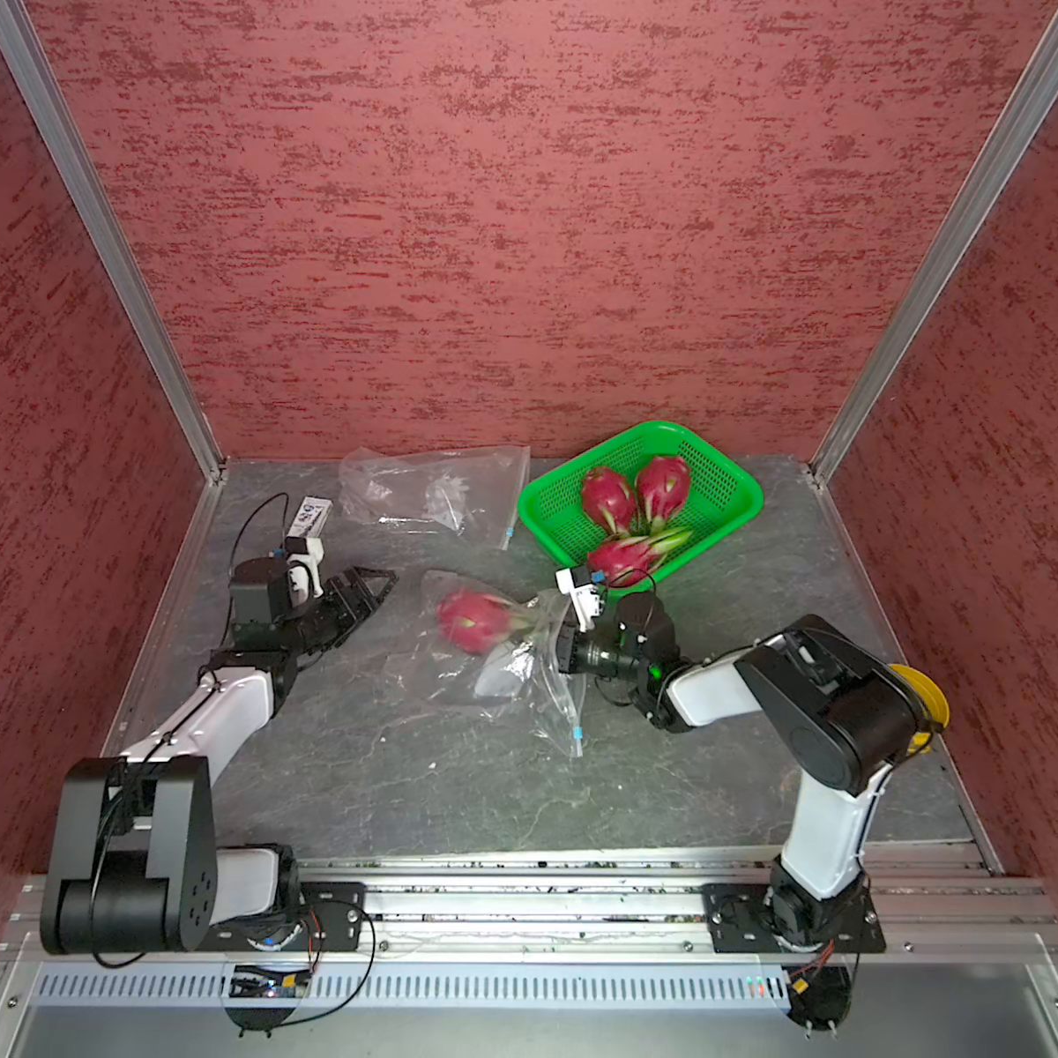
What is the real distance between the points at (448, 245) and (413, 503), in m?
0.438
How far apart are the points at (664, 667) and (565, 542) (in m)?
0.363
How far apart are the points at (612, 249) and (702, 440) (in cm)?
38.9
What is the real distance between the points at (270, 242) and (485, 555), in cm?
58.6
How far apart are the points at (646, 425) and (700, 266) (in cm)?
29.6
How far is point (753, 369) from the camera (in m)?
1.094
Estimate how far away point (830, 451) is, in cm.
122.5
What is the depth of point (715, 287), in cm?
97.6
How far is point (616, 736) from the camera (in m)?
0.903
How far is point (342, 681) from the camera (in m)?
0.952
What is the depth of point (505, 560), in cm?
108.5
